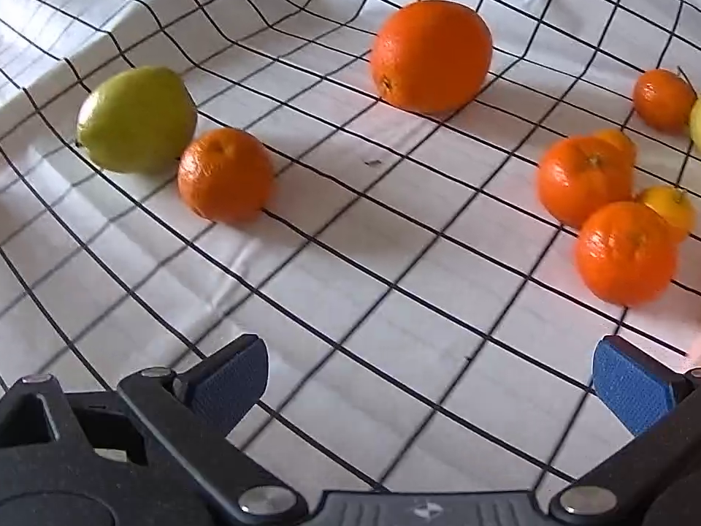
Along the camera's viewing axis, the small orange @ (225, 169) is 9.5 inches out.
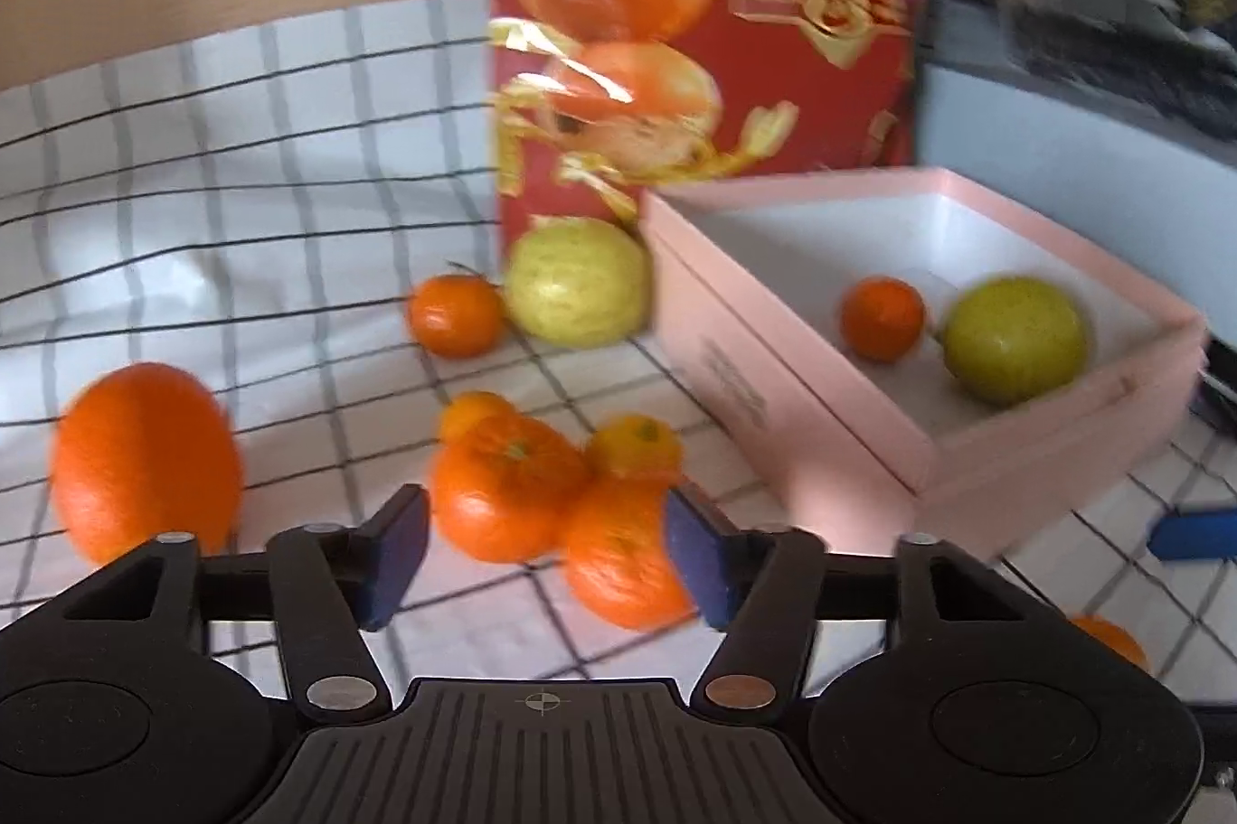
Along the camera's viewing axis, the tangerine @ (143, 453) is 7.0 inches out.
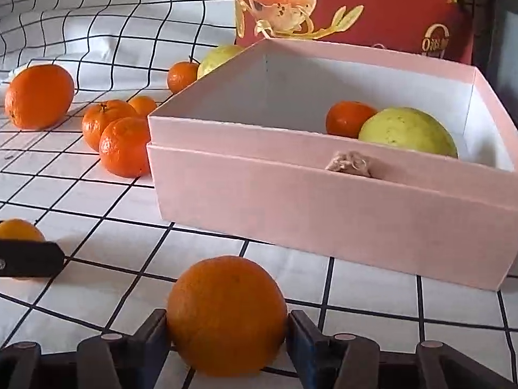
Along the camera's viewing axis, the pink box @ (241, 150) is 7.5 inches out.
